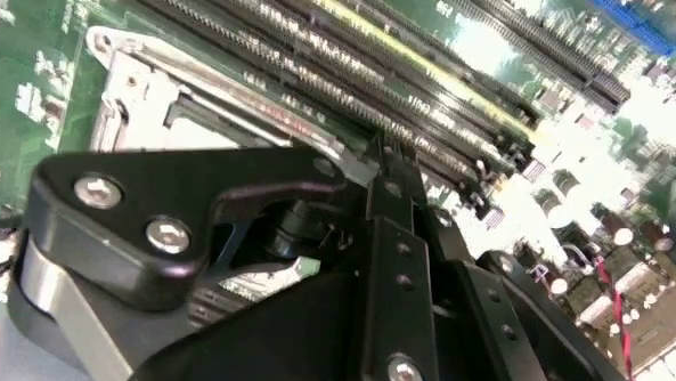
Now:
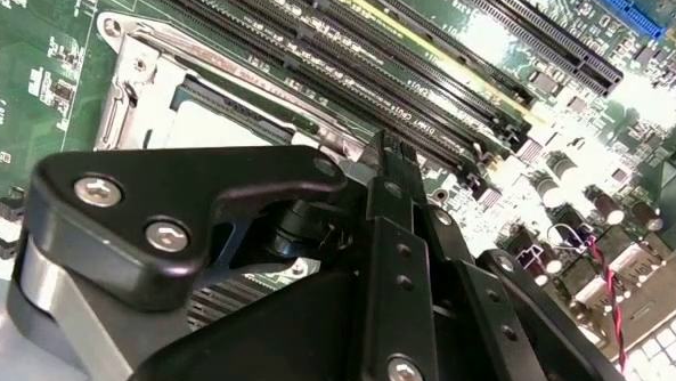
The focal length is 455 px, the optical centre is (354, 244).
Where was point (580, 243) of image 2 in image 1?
[587, 263]
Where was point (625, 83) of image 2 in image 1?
[634, 100]
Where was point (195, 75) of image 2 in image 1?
[188, 92]
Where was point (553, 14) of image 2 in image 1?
[560, 29]
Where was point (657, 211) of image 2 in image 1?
[665, 229]
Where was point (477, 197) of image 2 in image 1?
[480, 217]
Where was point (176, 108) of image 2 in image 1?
[169, 126]
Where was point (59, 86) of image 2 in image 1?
[47, 102]
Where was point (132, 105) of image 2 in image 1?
[124, 122]
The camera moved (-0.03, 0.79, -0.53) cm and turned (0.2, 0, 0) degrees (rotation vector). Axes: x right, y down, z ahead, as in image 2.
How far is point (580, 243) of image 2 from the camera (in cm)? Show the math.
In image 1: (587, 263)
Lens distortion: small
With the camera's turn undone = (587, 263) rotated by (-0.2, 0, 0) degrees = (587, 265)
Parallax in y = 265 - 243 = 22 px
Pixels from centre = 265 - 244 = 21 px
Depth = (focal length * move down - pixels from centre * move ahead) / parallax = (455 * 0.79 - 21 * (-0.53)) / 22 = (359.45 - (-11.13)) / 22 = 370.58 / 22 = 16.8 cm
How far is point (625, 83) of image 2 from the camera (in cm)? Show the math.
In image 1: (634, 100)
Lens distortion: small
With the camera's turn undone = (634, 100) rotated by (-0.2, 0, 0) degrees = (634, 102)
Parallax in y = 102 - 83 = 19 px
Pixels from centre = 102 - 244 = -142 px
Depth = (focal length * move down - pixels from centre * move ahead) / parallax = (455 * 0.79 - (-142) * (-0.53)) / 19 = (359.45 - 75.26) / 19 = 284.19 / 19 = 15.0 cm
